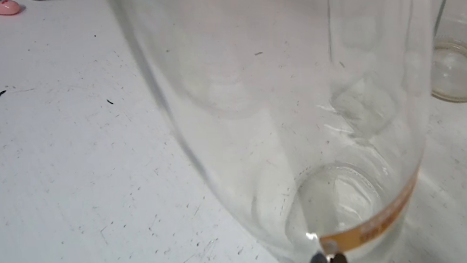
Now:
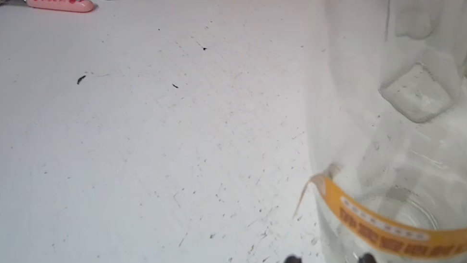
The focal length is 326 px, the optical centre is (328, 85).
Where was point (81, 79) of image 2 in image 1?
[0, 94]
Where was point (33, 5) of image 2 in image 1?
out of view
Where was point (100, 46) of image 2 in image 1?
[26, 55]
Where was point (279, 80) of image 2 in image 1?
[226, 94]
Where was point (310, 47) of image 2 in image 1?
[261, 57]
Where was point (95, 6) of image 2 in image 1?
[22, 9]
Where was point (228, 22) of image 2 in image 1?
[174, 28]
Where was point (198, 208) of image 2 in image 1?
[128, 244]
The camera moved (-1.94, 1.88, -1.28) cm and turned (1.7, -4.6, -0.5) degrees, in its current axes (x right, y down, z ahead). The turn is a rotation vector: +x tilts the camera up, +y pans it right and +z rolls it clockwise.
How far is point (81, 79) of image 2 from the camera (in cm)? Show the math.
Match in image 1: (0, 94)
Lens distortion: small
Corrected for the turn = (0, 94) rotated by (-1.7, 4.6, 0.5) degrees = (48, 100)
Shift in x = 48 - 81 = -33 px
Pixels from centre = 48 - 328 = -280 px
Depth = (focal length * move right - pixels from centre * move ahead) / shift = (326 * (-1.94) - (-280) * (-1.28)) / (-33) = (-632.44 - 358.4) / (-33) = -990.84 / (-33) = 30.0 cm
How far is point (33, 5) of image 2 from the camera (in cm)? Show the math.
Match in image 1: out of view, so can't triangulate
Depth by eye: about 38.7 cm
